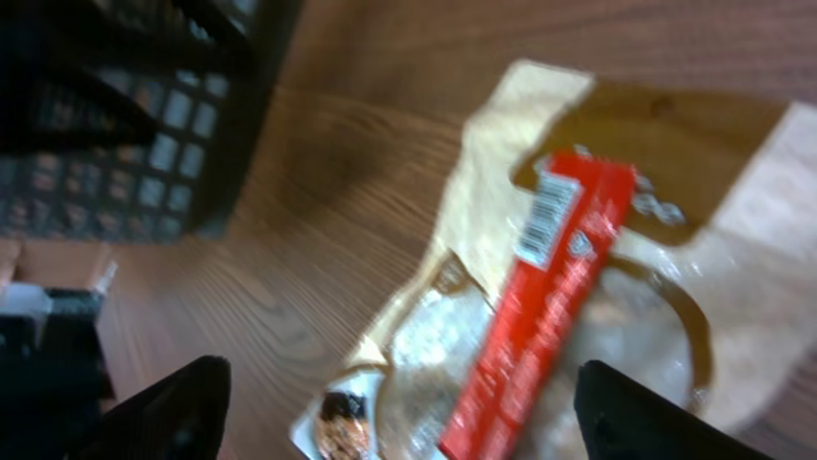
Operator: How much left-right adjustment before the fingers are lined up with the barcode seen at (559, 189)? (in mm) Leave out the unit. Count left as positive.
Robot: -55
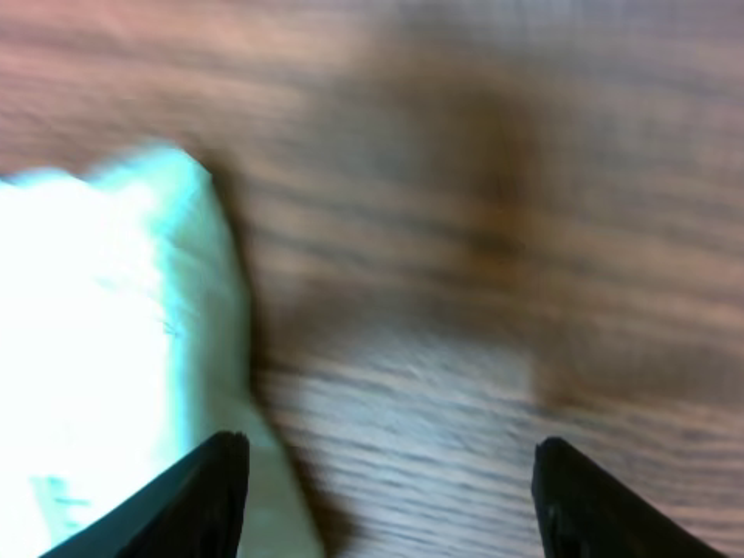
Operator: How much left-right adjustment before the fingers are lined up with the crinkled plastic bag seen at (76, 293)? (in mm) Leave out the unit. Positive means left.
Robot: 67
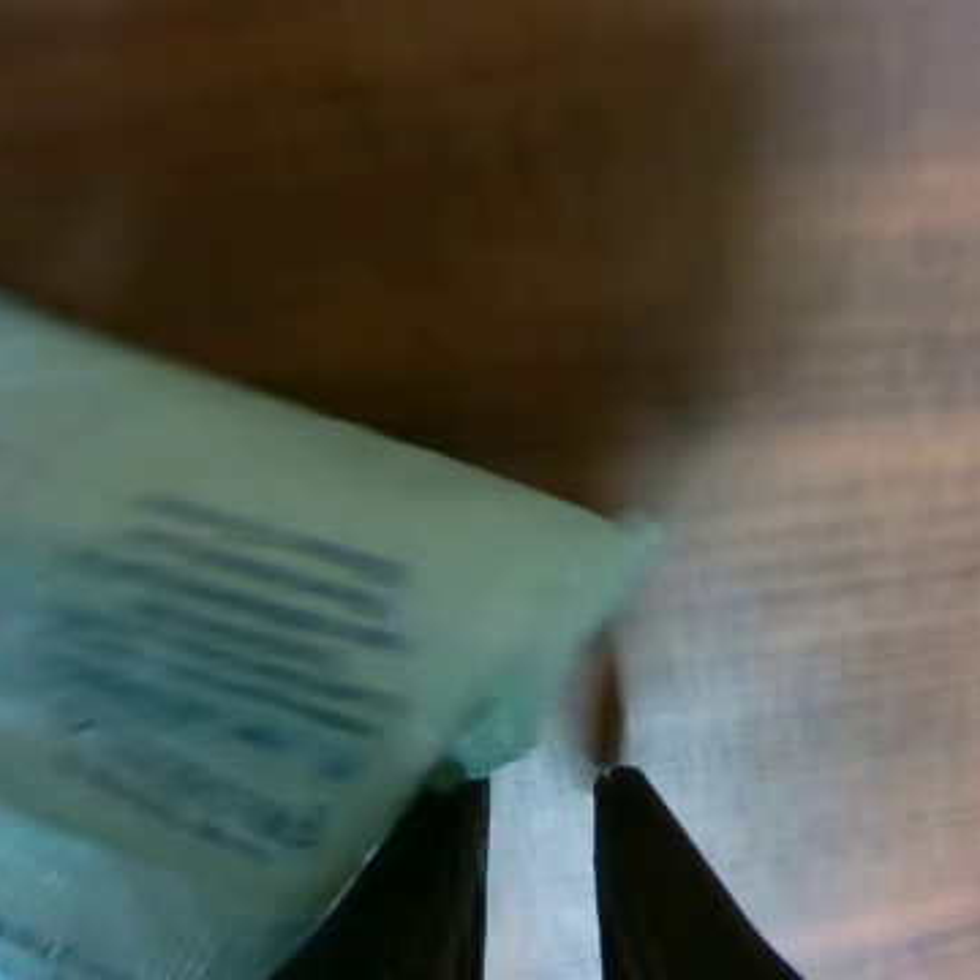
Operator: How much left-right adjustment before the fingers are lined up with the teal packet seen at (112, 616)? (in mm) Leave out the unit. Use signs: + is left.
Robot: 40
